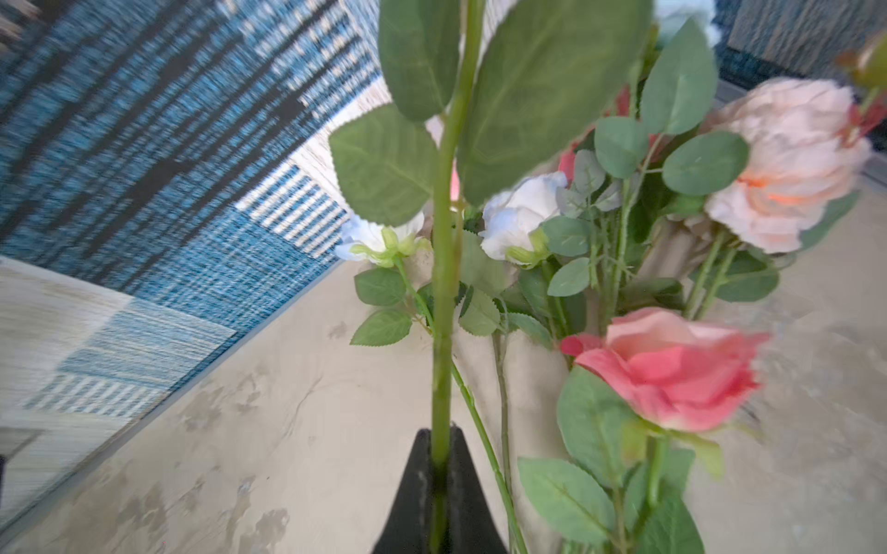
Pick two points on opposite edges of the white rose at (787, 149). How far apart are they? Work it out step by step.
Actual span ≈ 9.2 cm
Endpoints: (786, 251), (789, 79)
Span in pixels = √((789 - 786)² + (251 - 79)²) = 172 px
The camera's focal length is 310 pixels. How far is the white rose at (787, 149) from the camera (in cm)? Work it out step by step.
Depth = focal length × actual span / span in pixels = 310 × 9.2 / 172 = 16.6 cm
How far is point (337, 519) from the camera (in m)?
0.249
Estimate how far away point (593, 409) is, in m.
0.166
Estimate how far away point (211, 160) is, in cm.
26.0
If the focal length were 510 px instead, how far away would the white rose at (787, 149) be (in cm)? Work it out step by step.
Depth = focal length × actual span / span in pixels = 510 × 9.2 / 172 = 27.3 cm
